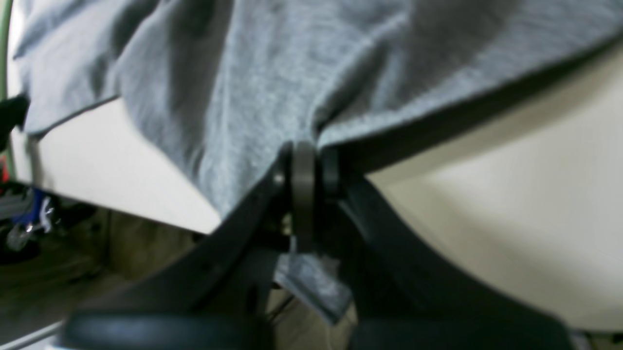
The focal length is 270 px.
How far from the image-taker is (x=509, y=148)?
91 mm

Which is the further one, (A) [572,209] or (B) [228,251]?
(A) [572,209]

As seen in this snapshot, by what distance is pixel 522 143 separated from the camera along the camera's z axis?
0.089 m

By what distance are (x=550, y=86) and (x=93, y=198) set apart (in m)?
0.380

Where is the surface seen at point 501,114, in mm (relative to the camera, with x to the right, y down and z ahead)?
(64, -21, 90)

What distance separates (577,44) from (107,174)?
13.09 inches

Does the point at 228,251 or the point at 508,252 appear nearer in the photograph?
the point at 228,251

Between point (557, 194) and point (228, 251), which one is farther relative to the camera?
point (557, 194)

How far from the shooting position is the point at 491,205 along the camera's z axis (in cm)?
9.8

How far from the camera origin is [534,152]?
8.8 centimetres

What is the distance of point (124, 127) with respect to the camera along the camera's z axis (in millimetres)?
223

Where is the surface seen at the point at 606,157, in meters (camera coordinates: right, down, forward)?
(0.089, -0.005, 0.079)

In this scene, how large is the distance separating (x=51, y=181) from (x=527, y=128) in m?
0.501

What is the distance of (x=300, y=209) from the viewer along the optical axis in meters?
0.092

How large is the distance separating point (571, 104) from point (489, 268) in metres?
0.063

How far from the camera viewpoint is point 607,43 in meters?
0.074

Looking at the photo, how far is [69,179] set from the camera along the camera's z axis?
12.48 inches
